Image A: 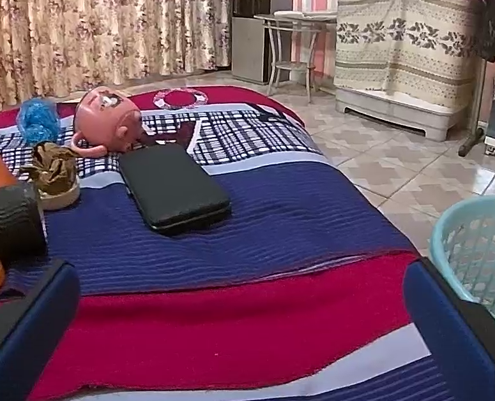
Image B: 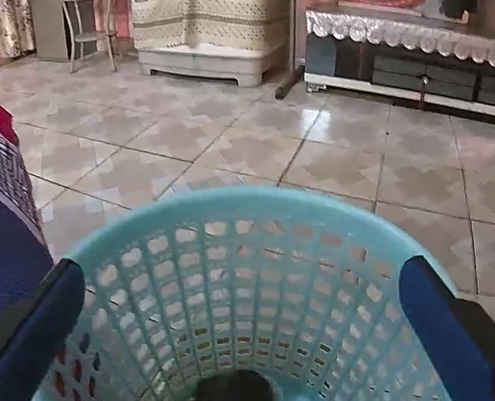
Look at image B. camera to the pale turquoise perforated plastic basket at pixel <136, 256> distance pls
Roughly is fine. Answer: Somewhere near 28 cm.
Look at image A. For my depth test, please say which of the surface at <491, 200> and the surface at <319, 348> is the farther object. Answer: The surface at <491, 200> is deeper.
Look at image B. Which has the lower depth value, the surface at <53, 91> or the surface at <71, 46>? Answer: The closer one is the surface at <53, 91>.
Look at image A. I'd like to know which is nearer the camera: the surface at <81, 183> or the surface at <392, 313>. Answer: It looks like the surface at <392, 313> is nearer.
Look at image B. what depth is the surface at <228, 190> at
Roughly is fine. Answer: The surface at <228, 190> sits about 30 cm away.
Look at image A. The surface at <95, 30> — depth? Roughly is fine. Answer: It's 235 cm away.
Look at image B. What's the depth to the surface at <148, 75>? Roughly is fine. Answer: That's 207 cm.
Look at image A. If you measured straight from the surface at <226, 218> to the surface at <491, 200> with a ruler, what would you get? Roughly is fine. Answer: That's roughly 30 cm.
